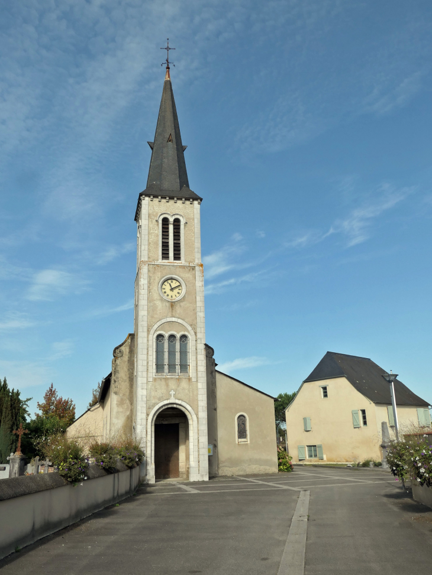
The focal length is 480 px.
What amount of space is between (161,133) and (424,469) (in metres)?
25.8

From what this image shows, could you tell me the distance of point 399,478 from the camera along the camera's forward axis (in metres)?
12.4

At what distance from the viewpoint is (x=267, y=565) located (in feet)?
22.5

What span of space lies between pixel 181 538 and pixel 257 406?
19.6 meters

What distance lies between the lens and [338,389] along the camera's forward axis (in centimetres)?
3884

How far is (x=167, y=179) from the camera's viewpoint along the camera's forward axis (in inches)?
1125

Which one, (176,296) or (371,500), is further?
(176,296)

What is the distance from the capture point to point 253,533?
920 cm

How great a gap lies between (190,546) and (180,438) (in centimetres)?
1740

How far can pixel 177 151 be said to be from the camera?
29.8 metres

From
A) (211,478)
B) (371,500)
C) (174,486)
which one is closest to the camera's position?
(371,500)

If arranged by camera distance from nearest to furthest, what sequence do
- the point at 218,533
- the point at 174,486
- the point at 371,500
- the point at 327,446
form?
1. the point at 218,533
2. the point at 371,500
3. the point at 174,486
4. the point at 327,446

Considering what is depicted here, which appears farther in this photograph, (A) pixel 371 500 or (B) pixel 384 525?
(A) pixel 371 500

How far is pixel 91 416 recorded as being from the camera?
1283 inches

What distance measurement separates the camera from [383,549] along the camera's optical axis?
766 centimetres

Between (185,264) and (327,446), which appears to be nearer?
(185,264)

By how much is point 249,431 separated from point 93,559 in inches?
816

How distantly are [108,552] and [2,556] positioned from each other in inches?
62.3

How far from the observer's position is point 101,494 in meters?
12.6

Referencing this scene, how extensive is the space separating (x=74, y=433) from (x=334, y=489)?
19685 millimetres

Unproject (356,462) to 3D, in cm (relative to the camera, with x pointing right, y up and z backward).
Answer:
(1049, -1308, -3556)

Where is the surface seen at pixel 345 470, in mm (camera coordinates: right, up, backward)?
(8156, -11519, -29906)

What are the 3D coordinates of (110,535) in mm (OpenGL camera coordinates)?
(-2000, -4733, -9070)
